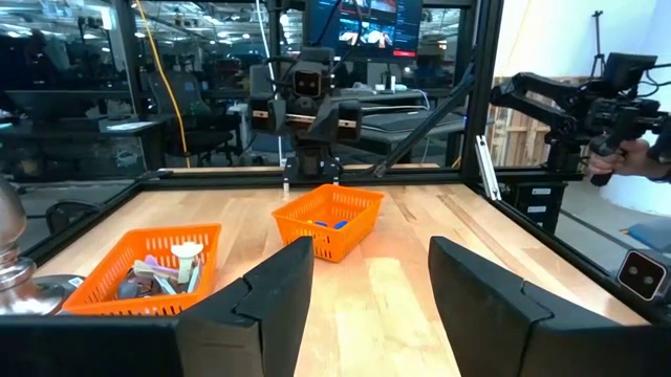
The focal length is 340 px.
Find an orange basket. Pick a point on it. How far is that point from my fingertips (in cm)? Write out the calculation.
Where the fingertips would meet: at (370, 251), depth ≈ 11.0 cm
Orange basket: at (331, 204), depth ≈ 60.0 cm
Ahead = object depth - fingertip depth = 60.0 - 11.0 = 49.0 cm
Right of the fingertips ≈ -2.2 cm
Down from the fingertips ≈ 0.3 cm
Straight-line distance = √(ahead² + right² + down²) = √(49.0² + (-2.2)² + 0.3²) = 49.1 cm
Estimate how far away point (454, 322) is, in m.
0.09
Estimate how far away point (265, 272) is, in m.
0.08
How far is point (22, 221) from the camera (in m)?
0.29
